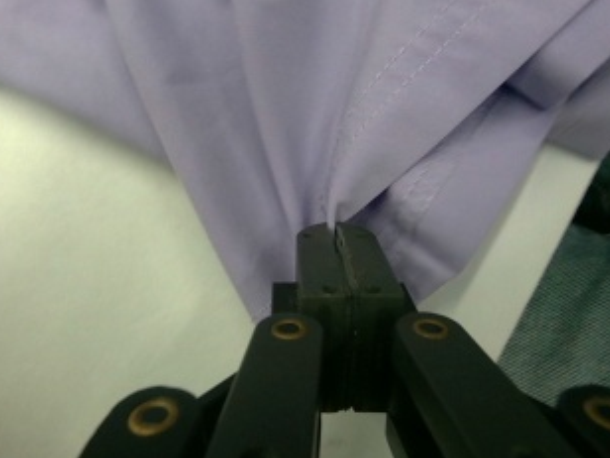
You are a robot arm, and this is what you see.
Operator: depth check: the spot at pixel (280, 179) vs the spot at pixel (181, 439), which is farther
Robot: Farther: the spot at pixel (280, 179)
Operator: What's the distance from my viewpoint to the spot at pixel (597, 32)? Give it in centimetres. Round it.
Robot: The camera is 9 cm from the spot at pixel (597, 32).
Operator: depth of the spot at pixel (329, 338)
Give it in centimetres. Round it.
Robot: 8 cm.
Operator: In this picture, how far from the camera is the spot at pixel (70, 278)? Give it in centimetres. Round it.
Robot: Around 12 cm.
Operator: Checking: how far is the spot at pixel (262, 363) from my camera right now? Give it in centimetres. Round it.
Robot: 6 cm from the camera.
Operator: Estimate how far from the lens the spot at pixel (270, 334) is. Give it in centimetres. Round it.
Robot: The spot at pixel (270, 334) sits about 7 cm away.
